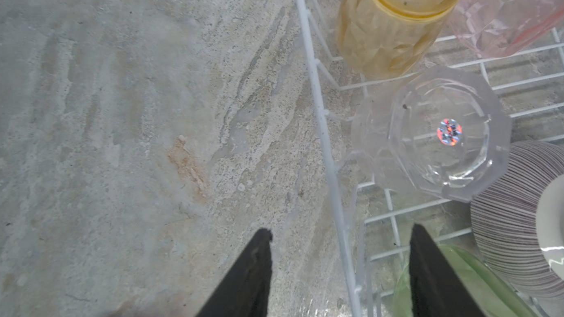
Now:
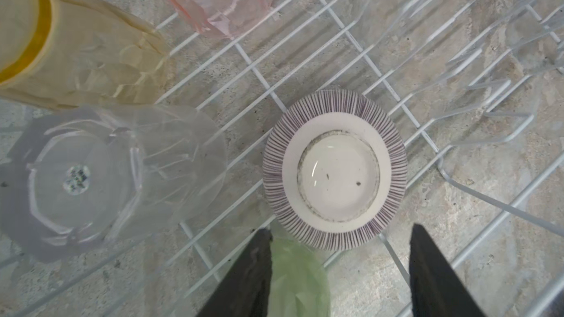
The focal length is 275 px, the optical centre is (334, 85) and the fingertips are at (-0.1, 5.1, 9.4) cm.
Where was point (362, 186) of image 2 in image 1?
out of view
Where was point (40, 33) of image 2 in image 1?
[448, 1]
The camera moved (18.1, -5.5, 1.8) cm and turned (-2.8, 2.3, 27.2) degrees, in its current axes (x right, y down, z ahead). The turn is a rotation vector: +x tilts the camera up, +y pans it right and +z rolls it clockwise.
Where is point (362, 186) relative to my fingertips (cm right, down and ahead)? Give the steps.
Same point in image 1: out of view, so can't triangulate
Estimated depth ≈ 16.4 cm
Right of the camera ≈ 1.7 cm
Down from the camera ≈ 5.6 cm
From the fingertips = (right, down, depth) - fingertips = (1.7, 5.6, 16.4) - (-0.1, 5.1, 9.4) = (1.8, 0.5, 7.0) cm
If I closed now, would that point be between the fingertips? no
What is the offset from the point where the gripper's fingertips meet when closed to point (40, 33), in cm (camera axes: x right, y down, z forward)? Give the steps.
Same point in image 1: (448, 1)
Lens distortion: small
Without the rotation = (448, 1) rotated by (2.8, -2.3, -27.2) degrees = (384, -53)
Parallax in x = 384 - 40 = 344 px
Pixels from centre = 384 - 334 = 50 px
Depth = (focal length × move right - pixels from centre × move ahead) / parallax = (275 × 18.1 - 50 × 1.8) / 344 = (4977.5 - 90) / 344 = 4887.5 / 344 = 14.2 cm
Right of the camera = (x - centre x) × depth / focal length = (40 - 334) × 14.2 / 275 = -15.2 cm
Down from the camera = (y - centre y) × depth / focal length = (33 - 85) × 14.2 / 275 = -2.7 cm
From the fingertips = (right, down, depth) - fingertips = (-15.2, -2.7, 14.2) - (-0.1, 5.1, 9.4) = (-15.1, -7.8, 4.8) cm
If I closed now, would that point be between the fingertips? no
